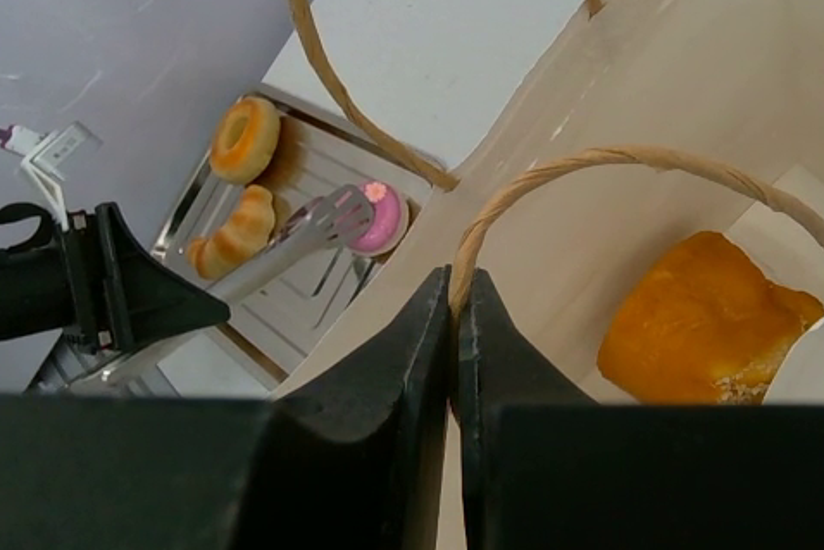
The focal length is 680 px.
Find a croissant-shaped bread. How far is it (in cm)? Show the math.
Pixel: (218, 254)
Opposite edges: (198, 274), (273, 198)
Apparent size = √((273 − 198)² + (274 − 198)²) = 107 px
True size ≈ 10.8 cm
Depth = focal length × true size / apparent size = 680 × 10.8 / 107 = 68.6 cm
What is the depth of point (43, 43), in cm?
65.7
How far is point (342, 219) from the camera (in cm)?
59.6
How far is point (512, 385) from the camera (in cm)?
8.4
